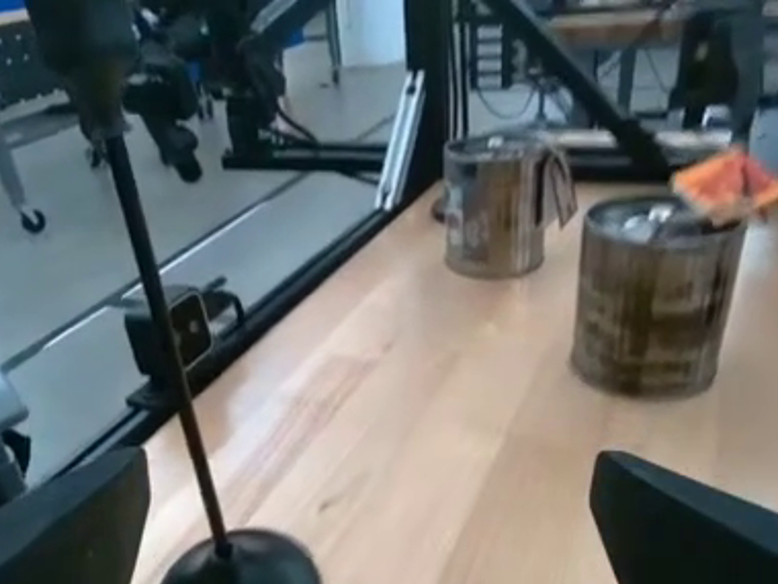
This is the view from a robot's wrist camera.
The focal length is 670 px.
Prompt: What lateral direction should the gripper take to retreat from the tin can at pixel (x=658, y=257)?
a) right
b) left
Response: b) left

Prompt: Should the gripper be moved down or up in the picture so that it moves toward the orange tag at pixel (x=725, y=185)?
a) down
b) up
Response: b) up

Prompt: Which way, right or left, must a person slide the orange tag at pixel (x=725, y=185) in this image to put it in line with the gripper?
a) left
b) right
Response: a) left

